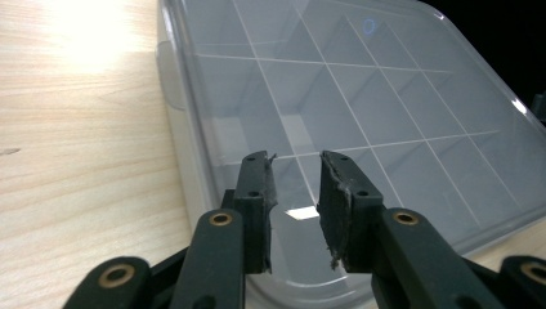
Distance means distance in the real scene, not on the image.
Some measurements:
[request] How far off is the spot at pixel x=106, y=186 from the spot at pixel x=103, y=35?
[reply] 0.14 metres or so.
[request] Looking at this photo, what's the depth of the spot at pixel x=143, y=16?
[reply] The depth is 0.26 metres.
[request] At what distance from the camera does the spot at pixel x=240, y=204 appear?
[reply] 0.08 metres.
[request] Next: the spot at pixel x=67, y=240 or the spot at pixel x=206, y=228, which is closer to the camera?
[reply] The spot at pixel x=206, y=228, it seems.
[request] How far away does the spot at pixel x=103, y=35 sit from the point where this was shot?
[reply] Maybe 0.23 metres.
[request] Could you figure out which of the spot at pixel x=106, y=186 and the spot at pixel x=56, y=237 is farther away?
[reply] The spot at pixel x=106, y=186.
